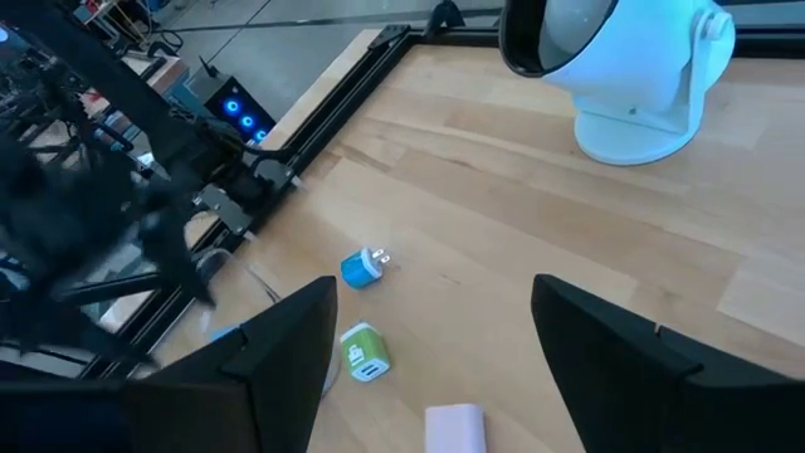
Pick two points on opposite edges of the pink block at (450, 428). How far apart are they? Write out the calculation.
Actual size ≈ 4.2 cm
Edge pixels: (425, 428), (483, 428)
Size in pixels = 483 - 425 = 58 px
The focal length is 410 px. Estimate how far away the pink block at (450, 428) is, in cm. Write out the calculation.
Depth = focal length · actual size / size in pixels = 410 · 4.2 / 58 = 29.7 cm
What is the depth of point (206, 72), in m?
2.508
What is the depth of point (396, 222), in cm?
47.5
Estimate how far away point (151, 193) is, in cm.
30.6
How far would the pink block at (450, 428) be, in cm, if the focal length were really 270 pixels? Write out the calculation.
Depth = focal length · actual size / size in pixels = 270 · 4.2 / 58 = 19.6 cm
